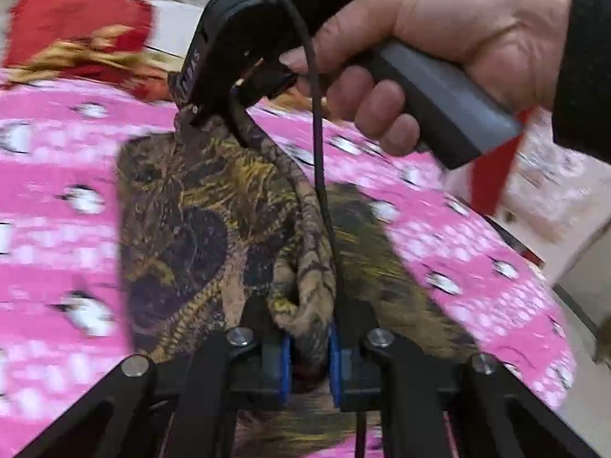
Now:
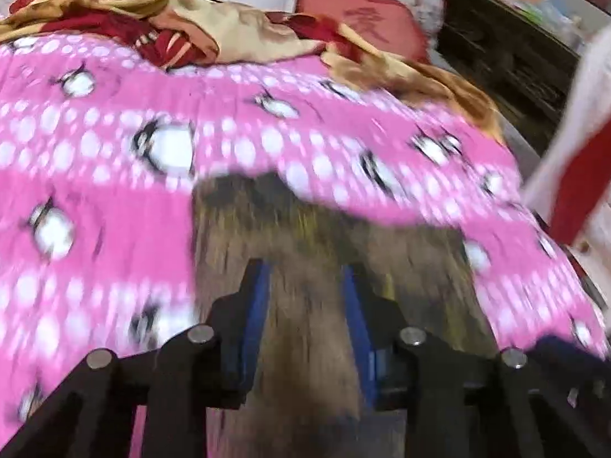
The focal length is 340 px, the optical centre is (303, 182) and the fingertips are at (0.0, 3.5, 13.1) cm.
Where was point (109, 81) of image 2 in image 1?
[115, 110]
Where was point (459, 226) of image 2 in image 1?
[370, 192]
